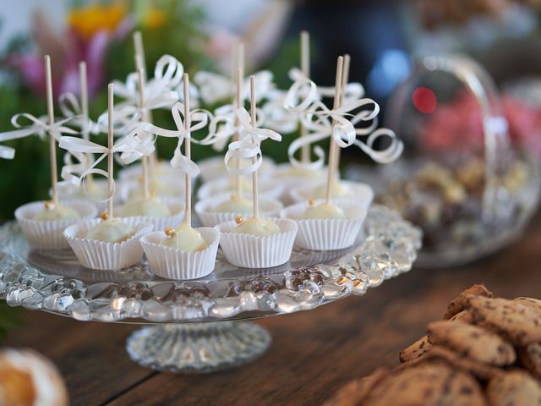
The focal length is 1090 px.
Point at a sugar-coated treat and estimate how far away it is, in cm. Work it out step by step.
Position in the image: (144, 207)
Opposite edges: (119, 208), (168, 208)
Apparent size = 168 - 119 = 49 px
Real size ≈ 3.0 cm
Depth = focal length × real size / apparent size = 1090 × 3.0 / 49 = 66.7 cm
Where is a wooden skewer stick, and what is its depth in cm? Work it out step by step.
Position in the image: (238, 103)
Opposite edges: (238, 42), (238, 196)
Apparent size = 196 - 42 = 154 px
Real size ≈ 9.7 cm
Depth = focal length × real size / apparent size = 1090 × 9.7 / 154 = 68.7 cm
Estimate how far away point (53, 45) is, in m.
0.930
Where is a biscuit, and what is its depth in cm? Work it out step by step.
Position in the image: (472, 342)
Opposite edges: (428, 327), (516, 357)
Apparent size = √((516 - 428)² + (357 - 327)²) = 93 px
Real size ≈ 4.5 cm
Depth = focal length × real size / apparent size = 1090 × 4.5 / 93 = 52.7 cm
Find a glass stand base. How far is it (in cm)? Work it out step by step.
Position in the image: (197, 345)
Opposite edges: (126, 348), (270, 342)
Apparent size = √((270 - 126)² + (348 - 342)²) = 144 px
Real size ≈ 9.4 cm
Depth = focal length × real size / apparent size = 1090 × 9.4 / 144 = 71.2 cm
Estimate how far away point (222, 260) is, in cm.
64.2
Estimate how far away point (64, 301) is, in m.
0.586
